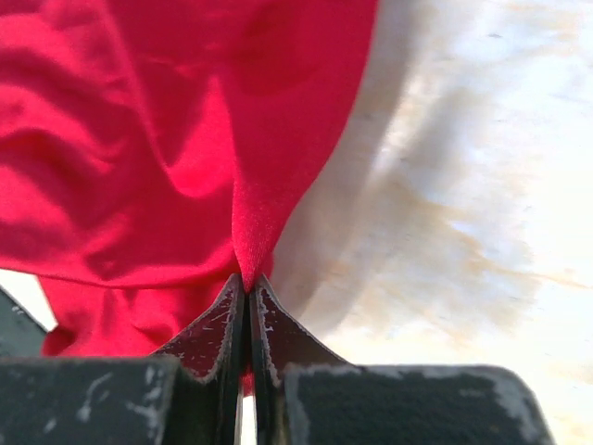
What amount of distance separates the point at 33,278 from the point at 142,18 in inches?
8.90

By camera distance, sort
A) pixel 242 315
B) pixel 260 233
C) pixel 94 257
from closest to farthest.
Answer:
pixel 242 315 < pixel 260 233 < pixel 94 257

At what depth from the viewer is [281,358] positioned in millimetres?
74

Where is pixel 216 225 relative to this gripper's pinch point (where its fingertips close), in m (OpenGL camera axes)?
(-0.022, 0.020, -0.046)

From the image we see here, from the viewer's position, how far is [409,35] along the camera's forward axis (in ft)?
0.494

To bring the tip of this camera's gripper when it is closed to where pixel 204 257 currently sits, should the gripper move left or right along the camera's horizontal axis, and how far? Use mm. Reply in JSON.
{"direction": "left", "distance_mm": 28}

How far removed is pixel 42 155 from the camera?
23.2cm

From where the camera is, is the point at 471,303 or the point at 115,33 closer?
the point at 471,303

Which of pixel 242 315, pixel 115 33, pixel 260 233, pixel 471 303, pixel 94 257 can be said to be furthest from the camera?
pixel 94 257

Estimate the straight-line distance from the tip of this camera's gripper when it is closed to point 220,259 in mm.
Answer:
48

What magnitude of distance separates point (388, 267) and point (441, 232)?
28 millimetres

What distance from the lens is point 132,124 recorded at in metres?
0.209

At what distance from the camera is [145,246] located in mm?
210

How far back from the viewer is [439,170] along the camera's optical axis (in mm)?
161

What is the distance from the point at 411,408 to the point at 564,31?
0.485ft

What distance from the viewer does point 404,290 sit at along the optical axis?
182 millimetres

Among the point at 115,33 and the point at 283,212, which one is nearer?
the point at 283,212

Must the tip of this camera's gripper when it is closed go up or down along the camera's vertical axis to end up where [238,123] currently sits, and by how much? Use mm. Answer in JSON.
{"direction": "up", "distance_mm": 62}

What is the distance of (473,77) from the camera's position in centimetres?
14.7

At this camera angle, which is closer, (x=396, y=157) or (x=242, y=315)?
(x=242, y=315)

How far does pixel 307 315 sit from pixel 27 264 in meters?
0.182

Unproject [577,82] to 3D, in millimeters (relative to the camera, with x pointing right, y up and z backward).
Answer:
(90, 45, -137)

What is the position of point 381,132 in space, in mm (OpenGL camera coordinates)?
(34, 36, -165)

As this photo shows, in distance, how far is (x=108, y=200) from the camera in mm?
217

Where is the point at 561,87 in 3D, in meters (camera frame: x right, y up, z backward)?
(0.087, 0.044, -0.139)

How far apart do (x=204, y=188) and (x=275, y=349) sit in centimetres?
12.8

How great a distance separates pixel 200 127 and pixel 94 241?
98 millimetres
